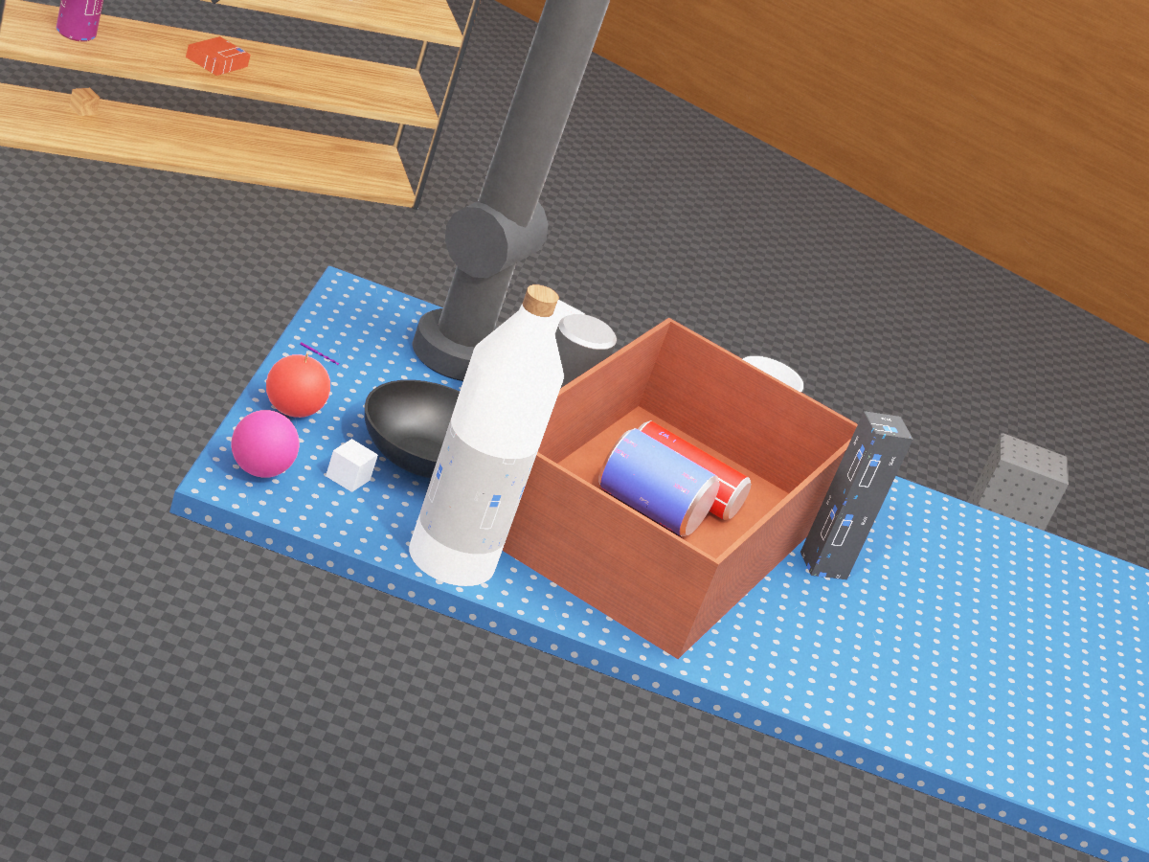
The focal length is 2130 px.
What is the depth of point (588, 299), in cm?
412.3
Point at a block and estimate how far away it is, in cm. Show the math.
Pixel: (351, 465)
Edges: (332, 454), (370, 476)
Size in pixels = √((370 - 332)² + (476 - 454)²) = 44 px
True size ≈ 4.5 cm
Depth = focal length · true size / size in pixels = 2130 · 4.5 / 44 = 217.8 cm
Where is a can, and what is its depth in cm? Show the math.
Pixel: (659, 482)
Edges: (609, 452), (707, 511)
Size in pixels = √((707 - 609)² + (511 - 452)²) = 114 px
True size ≈ 12.1 cm
Depth = focal length · true size / size in pixels = 2130 · 12.1 / 114 = 226.1 cm
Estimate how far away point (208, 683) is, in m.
2.88
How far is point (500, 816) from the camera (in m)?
2.84
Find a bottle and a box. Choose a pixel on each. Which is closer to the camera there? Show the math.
Bottle: pixel (490, 445), depth ≈ 199.0 cm
Box: pixel (856, 495), depth ≈ 222.9 cm
Comparison: 199.0 < 222.9
Closer: bottle
